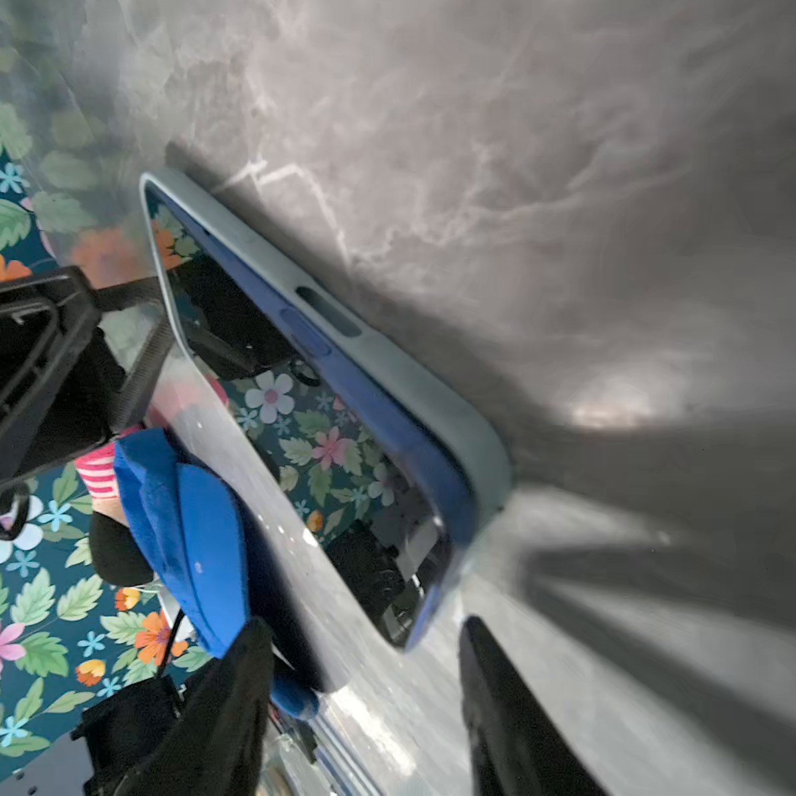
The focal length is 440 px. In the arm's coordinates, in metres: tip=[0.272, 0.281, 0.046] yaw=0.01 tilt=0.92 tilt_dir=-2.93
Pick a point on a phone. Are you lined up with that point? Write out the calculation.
Phone: at (407, 452)
Spot straight below the gripper: (398, 601)
Gap right in the picture ≈ -0.005 m (measured in the arm's xy plane; from this camera angle, the point appears right of the landing spot)
Gap up in the picture ≈ 0.038 m
Picture right, in the arm's axes = (cos(yaw), sin(yaw)) = (cos(0.01), sin(0.01)) = (1.000, 0.010)
Picture up, in the arm's axes = (-sin(yaw), cos(yaw)) = (-0.010, 1.000)
Move = gap right · picture right + gap up · picture up = -0.005 · (1.000, 0.010) + 0.038 · (-0.010, 1.000) = (-0.005, 0.038) m
Target = tip + move = (0.272, 0.281) + (-0.005, 0.038) = (0.267, 0.319) m
Length of the move = √((-0.005)² + 0.038²) = 0.038 m
Lined up (within 0.02 m)? 0.038 ≥ 0.02, so no
